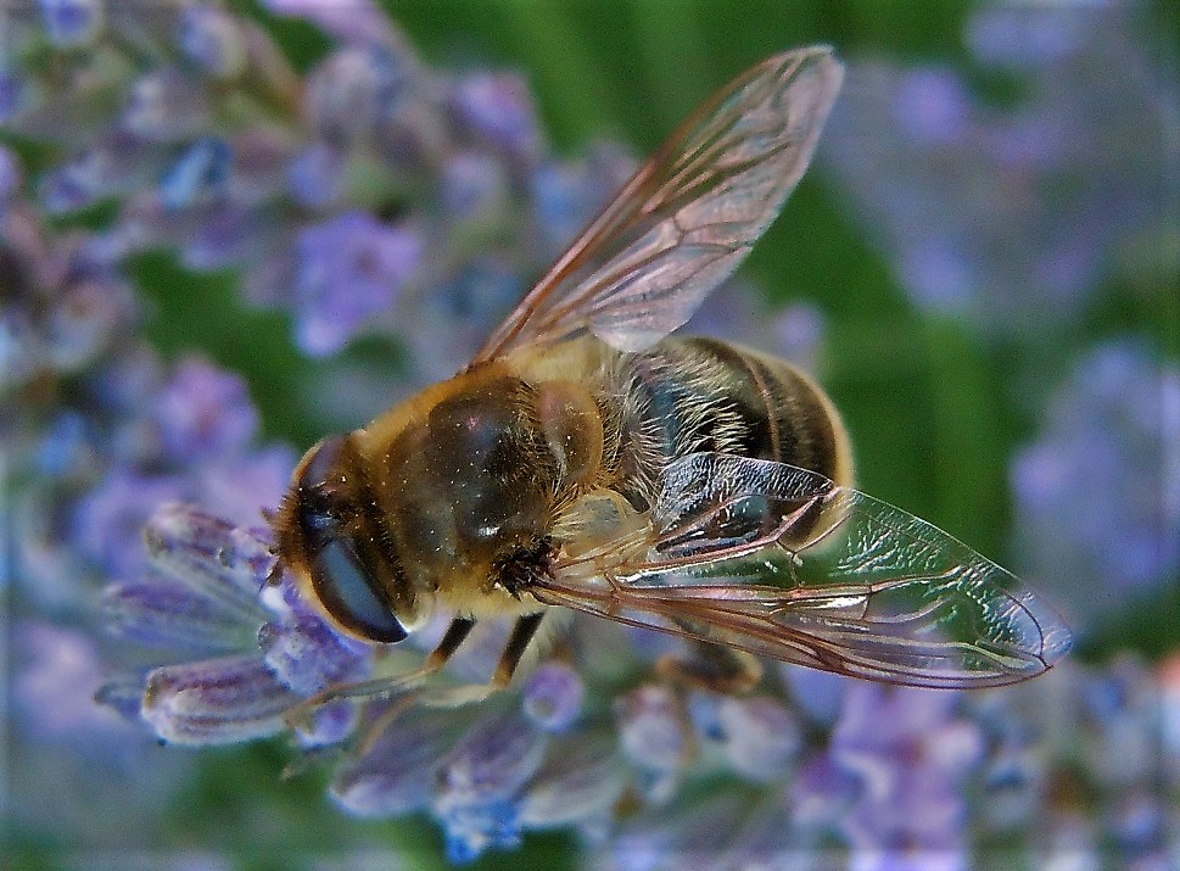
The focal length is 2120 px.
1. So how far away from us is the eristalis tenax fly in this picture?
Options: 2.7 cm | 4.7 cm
4.7 cm
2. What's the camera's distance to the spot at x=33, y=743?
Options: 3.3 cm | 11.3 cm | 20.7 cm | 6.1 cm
6.1 cm
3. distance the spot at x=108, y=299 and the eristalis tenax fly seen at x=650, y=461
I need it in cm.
1.6 cm
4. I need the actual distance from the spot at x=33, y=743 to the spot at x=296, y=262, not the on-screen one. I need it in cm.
1.7 cm
